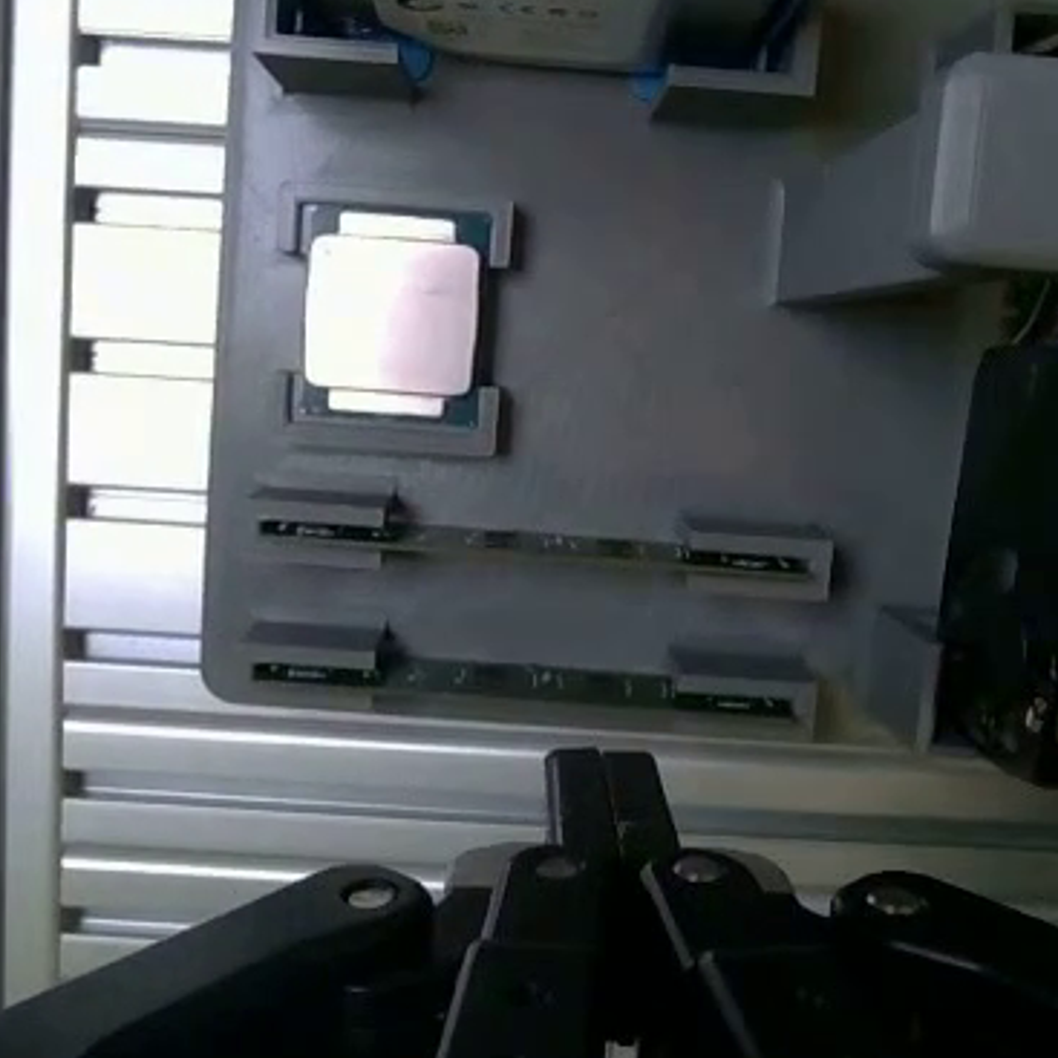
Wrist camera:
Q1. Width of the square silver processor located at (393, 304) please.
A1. about 42 mm

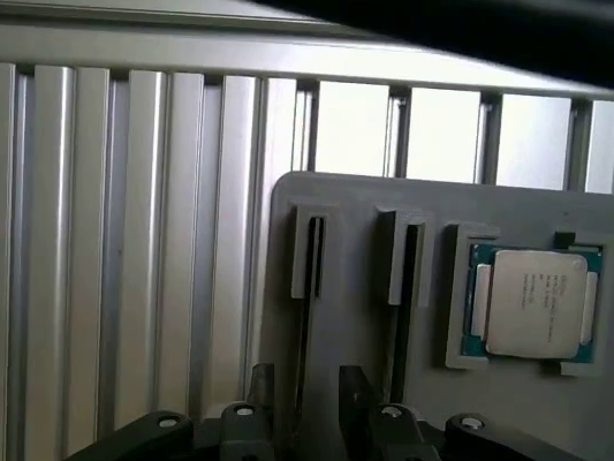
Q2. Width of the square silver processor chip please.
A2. about 37 mm

